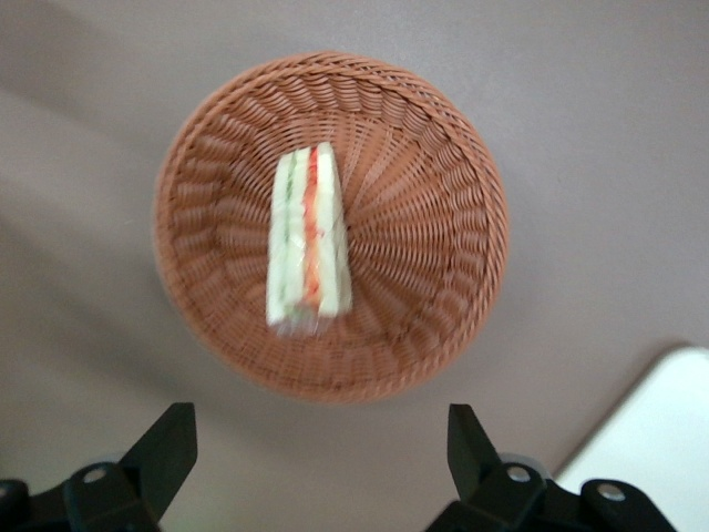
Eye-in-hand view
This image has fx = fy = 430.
Tell me how far into the scene the tray seen at 665,432 sits, measured from the camera. Give it in cm.
That's 44.5 cm.
Distance of the sandwich seen at 309,248 from the lens (cm)?
Looks like 30.5 cm.
the depth at the spot at 689,339 (cm)?
Somewhere near 41.5 cm.
Estimate how far the spot at 646,26 lies from the sandwich seen at 309,248 in the physical scene. Give it in cm.
It comes to 31.9 cm.
What's the length of the vector from the spot at 509,87 to the tray seen at 665,432 (cm)?
I get 38.6 cm.
So how far away from us is the spot at 29,479 in this picture (cm)?
Depth: 51.9 cm.
